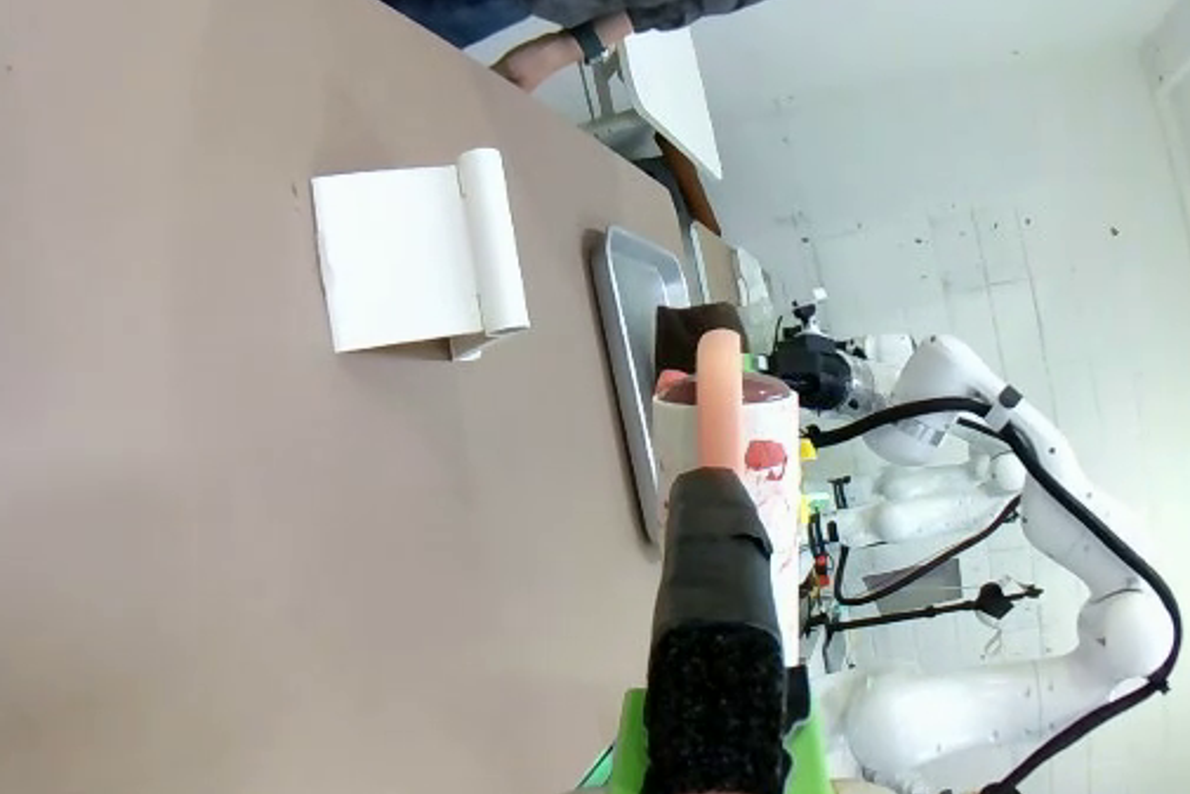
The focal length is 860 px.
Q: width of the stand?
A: 11.1 cm.
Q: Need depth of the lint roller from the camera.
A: 46.9 cm.
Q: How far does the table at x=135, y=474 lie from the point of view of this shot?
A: 30.4 cm.
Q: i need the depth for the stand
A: 46.1 cm.
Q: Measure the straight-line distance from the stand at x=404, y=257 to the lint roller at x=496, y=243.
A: 5.3 cm.
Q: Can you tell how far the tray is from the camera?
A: 84.6 cm.
